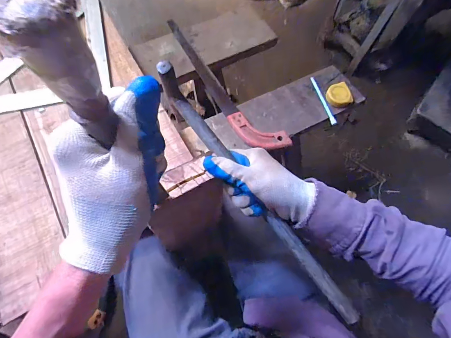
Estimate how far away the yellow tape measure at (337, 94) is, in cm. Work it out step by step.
Edge pixels: (326, 99), (351, 91)
Physical span ≈ 6.3 cm
Span in the image = sqrt((351 - 326)^2 + (99 - 91)^2) = 26 px
Focal length ≈ 270 px
Depth = focal length * physical span / span in the image = 270 * 6.3 / 26 = 65.4 cm
